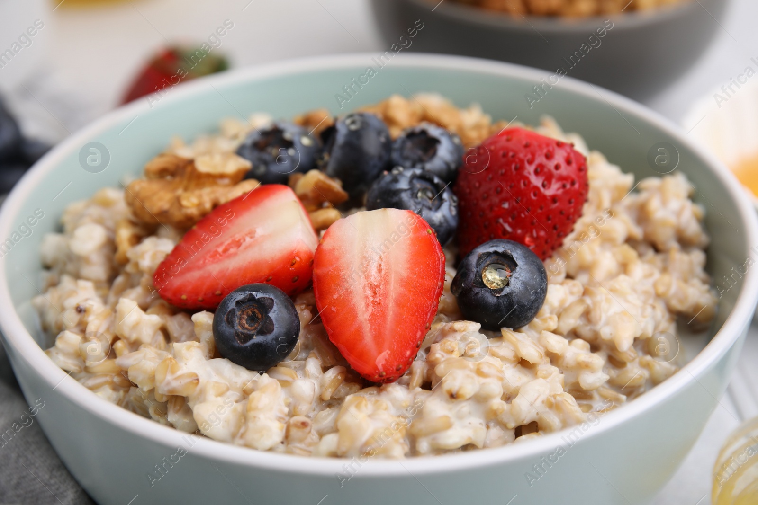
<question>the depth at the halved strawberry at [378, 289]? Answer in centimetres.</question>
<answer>Approx. 17.8 centimetres</answer>
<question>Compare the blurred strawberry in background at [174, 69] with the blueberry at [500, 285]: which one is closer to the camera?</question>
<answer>The blueberry</answer>
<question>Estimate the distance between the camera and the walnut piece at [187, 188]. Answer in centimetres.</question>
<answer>Approx. 21.1 centimetres</answer>
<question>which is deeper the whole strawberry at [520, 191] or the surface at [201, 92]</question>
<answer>The surface at [201, 92]</answer>
